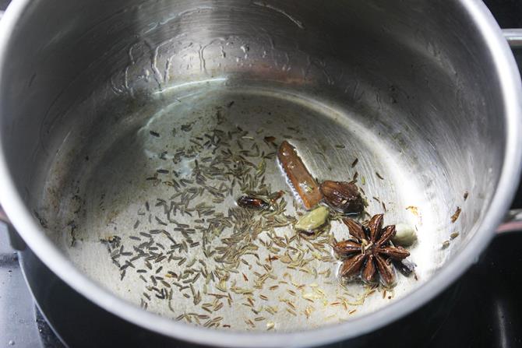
required jaw opening for the star anise seen at (370, 251): 2.8 centimetres
range to the star anise seen at (370, 251): 33.7 centimetres
